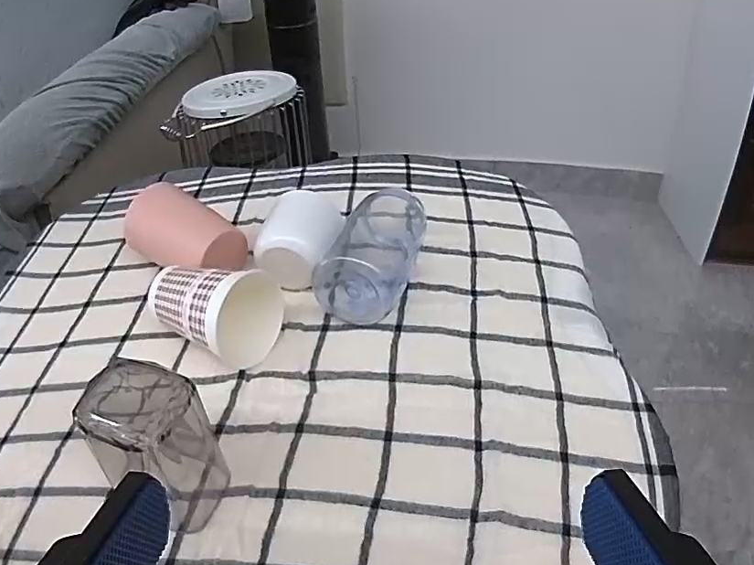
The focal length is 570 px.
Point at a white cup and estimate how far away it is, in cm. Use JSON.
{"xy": [302, 226], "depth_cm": 44.8}
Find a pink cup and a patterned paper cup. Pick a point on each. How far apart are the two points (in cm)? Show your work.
Pink cup: pixel (165, 226), depth ≈ 45.9 cm
Patterned paper cup: pixel (227, 312), depth ≈ 37.5 cm
Offset in the image plane ≈ 11.1 cm
Depth offset = 45.9 - 37.5 = 8.4 cm
Straight-line distance = √(offset in the image plane² + depth offset²) = √(11.1² + 8.4²) = 13.9 cm
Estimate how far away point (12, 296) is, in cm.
48.7
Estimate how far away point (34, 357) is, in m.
0.423
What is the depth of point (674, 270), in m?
1.264
